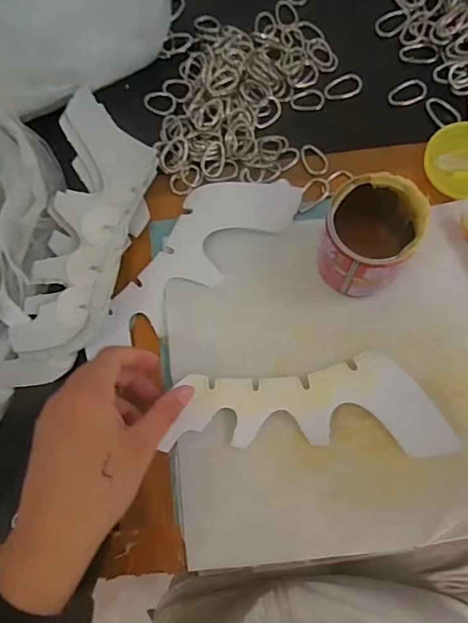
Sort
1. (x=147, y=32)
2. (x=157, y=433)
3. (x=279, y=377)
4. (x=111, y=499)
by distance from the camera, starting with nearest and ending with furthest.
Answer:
1. (x=111, y=499)
2. (x=157, y=433)
3. (x=279, y=377)
4. (x=147, y=32)

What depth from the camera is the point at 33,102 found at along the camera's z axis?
1.302 ft

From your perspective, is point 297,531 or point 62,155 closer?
point 297,531

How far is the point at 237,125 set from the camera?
16.11 inches

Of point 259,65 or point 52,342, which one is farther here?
point 259,65

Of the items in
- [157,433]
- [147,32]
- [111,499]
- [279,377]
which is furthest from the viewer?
[147,32]

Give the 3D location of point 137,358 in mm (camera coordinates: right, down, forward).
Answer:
(-68, 35, 331)

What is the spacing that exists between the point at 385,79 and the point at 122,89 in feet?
0.892

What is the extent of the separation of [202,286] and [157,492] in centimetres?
16.1

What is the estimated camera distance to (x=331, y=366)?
0.352 metres

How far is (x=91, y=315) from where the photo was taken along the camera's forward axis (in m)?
0.363

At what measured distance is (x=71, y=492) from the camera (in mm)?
254

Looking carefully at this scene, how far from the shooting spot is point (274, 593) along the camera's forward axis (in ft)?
1.188

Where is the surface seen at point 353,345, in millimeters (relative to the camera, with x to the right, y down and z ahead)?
(91, 28, 358)

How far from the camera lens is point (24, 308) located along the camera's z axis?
1.210ft

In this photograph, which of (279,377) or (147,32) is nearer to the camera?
(279,377)

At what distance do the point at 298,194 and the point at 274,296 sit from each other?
8.7cm

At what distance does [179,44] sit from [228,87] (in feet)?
0.264

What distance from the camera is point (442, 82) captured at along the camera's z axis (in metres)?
0.420

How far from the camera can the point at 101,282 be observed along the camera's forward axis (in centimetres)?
37.1

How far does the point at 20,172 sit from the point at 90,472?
23.2 cm

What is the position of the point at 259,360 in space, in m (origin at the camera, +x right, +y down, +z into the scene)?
(0.019, 0.039, 0.357)

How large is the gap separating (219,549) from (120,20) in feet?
1.337
